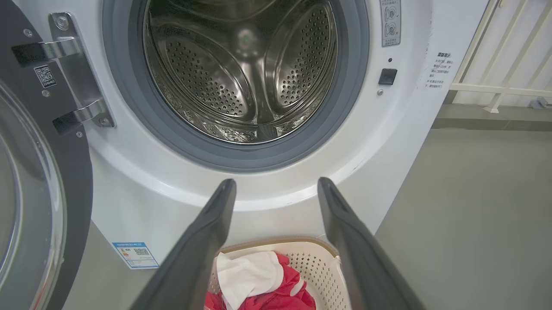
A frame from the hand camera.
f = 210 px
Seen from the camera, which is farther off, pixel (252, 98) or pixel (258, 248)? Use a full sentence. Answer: Of the pair pixel (252, 98) and pixel (258, 248), the one farther out is pixel (252, 98).
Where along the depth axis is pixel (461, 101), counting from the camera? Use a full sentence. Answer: Along the camera's viewing axis, pixel (461, 101) is 1454 millimeters out.
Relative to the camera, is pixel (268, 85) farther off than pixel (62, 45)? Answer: yes
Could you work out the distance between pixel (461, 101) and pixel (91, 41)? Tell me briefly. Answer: Straight-line distance, pixel (461, 101) to pixel (91, 41): 2002 millimeters.
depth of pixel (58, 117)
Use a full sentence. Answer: The z-distance from the camera to pixel (58, 117) is 218 millimeters.
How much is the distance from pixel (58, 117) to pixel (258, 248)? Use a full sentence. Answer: A straight line from pixel (58, 117) to pixel (258, 248) would be 388 millimeters long.
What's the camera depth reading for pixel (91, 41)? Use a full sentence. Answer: The camera is separated from pixel (91, 41) by 242 millimeters.
